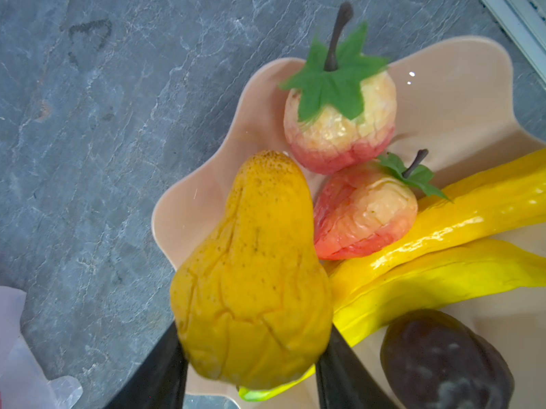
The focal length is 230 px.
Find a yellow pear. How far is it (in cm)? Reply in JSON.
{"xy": [270, 345], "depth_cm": 6.6}
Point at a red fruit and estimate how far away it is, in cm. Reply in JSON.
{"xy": [331, 142], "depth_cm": 9.8}
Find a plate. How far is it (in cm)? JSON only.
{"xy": [454, 80], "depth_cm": 11.2}
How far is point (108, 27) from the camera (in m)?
0.197
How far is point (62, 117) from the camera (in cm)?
21.2
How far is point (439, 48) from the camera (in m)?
0.106
